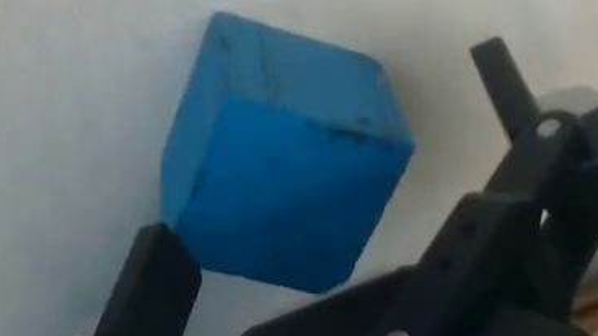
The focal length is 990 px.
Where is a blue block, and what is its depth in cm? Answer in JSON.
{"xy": [290, 147], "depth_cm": 23.8}
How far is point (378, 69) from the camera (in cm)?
27.0
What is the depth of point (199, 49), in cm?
27.2
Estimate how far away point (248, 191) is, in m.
0.245
